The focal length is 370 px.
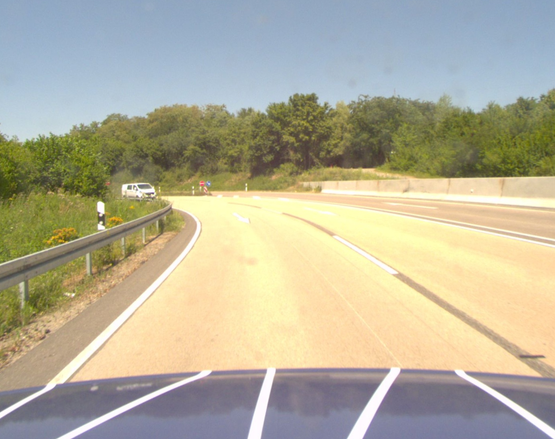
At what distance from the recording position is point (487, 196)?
16136 mm

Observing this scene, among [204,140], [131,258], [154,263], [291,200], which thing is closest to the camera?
[154,263]

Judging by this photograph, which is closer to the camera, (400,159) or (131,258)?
(131,258)

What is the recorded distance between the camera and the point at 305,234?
11.0m

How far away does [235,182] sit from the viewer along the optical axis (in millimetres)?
63346

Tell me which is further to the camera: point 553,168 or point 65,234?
point 553,168

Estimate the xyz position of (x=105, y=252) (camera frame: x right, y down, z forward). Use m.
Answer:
(-3.51, 0.66, 7.52)

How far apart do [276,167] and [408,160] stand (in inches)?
800

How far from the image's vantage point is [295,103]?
51.8 m

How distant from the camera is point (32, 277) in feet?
16.3

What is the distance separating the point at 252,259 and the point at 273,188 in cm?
4260

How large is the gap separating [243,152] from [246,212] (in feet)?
162

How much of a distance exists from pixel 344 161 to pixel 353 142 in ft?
28.4

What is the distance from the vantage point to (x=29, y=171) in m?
21.8

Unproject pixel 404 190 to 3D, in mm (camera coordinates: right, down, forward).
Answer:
(7810, -1855, 22538)

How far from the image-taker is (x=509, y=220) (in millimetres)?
11750

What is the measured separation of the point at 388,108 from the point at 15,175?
57658 mm

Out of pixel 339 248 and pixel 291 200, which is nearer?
pixel 339 248

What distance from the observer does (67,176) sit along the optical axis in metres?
24.3

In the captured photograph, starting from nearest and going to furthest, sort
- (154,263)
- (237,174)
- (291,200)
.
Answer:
(154,263), (291,200), (237,174)

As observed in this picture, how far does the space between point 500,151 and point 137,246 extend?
3393 centimetres

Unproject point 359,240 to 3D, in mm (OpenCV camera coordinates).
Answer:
(2121, 519, 9667)

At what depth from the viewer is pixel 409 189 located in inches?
871
